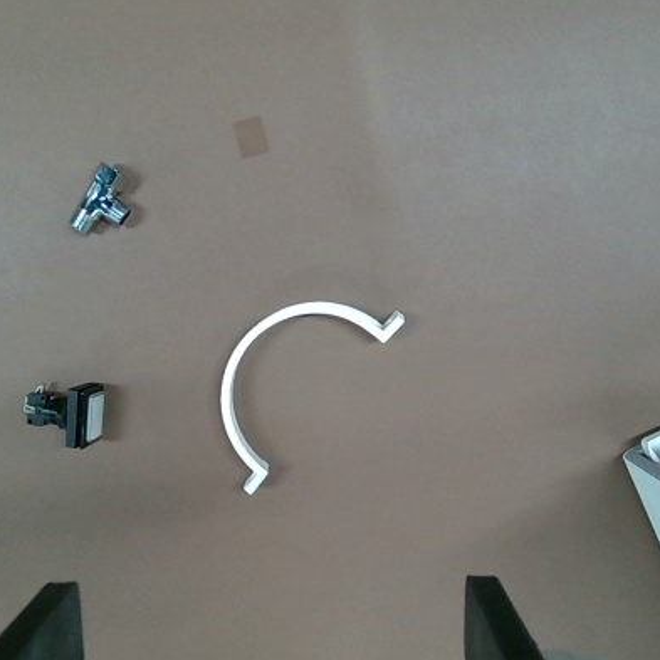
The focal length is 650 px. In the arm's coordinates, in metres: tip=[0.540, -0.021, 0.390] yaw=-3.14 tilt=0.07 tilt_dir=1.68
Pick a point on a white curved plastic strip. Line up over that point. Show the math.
White curved plastic strip: at (385, 330)
Spot straight below the gripper: (302, 347)
Offset right in the image ~ 0.068 m
Offset up in the image ~ 0.016 m
Image right, in the arm's axes = (cos(yaw), sin(yaw)) = (cos(-3.14), sin(-3.14)) = (-1.000, -0.002)
Image up, in the arm's axes = (-sin(yaw), cos(yaw)) = (0.002, -1.000)
Move = offset right * image right + offset up * image up = 0.068 * (-1.000, -0.002) + 0.016 * (0.002, -1.000) = (-0.068, -0.016) m
Target = tip + move = (0.540, -0.021) + (-0.068, -0.016) = (0.472, -0.037) m
Distance to move = sqrt((-0.068)**2 + (-0.016)**2) = 0.070 m
Lined up already (within 0.02 m)? 0.070 >= 0.02, so no
